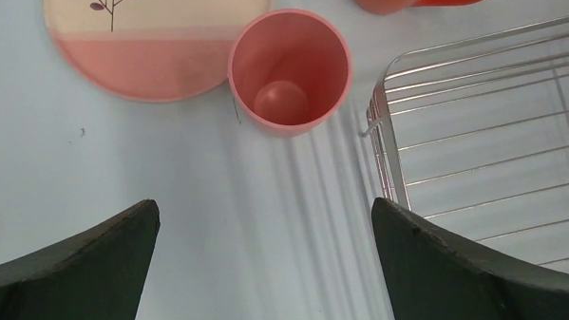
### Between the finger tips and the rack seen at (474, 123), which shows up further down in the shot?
the finger tips

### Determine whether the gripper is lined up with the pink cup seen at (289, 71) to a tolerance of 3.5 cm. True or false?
false

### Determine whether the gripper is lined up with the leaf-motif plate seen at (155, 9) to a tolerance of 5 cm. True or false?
false

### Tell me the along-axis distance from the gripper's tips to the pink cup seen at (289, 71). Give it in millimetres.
181 mm

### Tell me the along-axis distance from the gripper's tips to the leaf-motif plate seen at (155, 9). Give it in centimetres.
24.2 cm

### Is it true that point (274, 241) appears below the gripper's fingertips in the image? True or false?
true

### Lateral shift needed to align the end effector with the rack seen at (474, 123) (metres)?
right 0.191 m

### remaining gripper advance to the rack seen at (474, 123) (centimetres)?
16.2 cm

